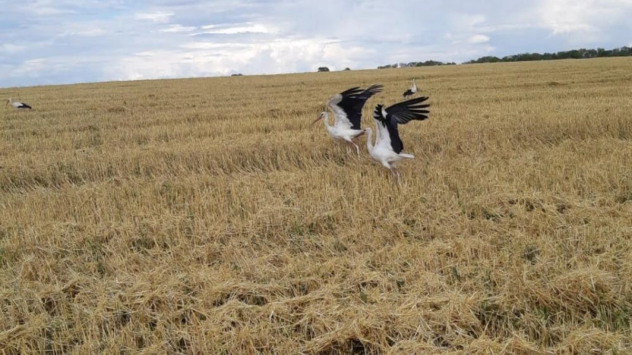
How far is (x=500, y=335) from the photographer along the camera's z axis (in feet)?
10.1

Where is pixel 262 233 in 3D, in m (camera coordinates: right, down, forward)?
(-0.55, 0.57, 4.95)

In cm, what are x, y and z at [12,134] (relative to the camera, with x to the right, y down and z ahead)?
(-730, -103, 1155)

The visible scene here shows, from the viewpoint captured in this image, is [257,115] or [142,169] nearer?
[142,169]

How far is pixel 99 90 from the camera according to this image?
95.6ft

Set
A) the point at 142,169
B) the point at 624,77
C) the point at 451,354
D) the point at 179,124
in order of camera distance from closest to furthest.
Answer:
the point at 451,354, the point at 142,169, the point at 179,124, the point at 624,77

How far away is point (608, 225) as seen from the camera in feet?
15.1

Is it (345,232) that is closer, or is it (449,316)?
(449,316)

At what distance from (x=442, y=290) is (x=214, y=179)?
427 cm

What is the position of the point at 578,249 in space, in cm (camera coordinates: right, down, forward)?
(225, 62, 413)

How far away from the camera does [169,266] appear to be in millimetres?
4211

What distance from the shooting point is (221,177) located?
7074 mm

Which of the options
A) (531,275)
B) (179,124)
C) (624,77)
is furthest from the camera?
(624,77)

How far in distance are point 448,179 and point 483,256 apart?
2378 mm

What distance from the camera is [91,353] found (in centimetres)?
305

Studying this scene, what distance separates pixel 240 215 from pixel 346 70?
188ft

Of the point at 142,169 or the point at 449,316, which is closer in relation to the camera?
the point at 449,316

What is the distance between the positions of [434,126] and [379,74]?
2690 cm

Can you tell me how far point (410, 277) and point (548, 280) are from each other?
1.01 m

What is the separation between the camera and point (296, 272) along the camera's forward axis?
3980 millimetres

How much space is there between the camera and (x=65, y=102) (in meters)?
20.2

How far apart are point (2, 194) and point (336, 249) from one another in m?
5.33

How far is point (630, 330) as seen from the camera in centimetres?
302
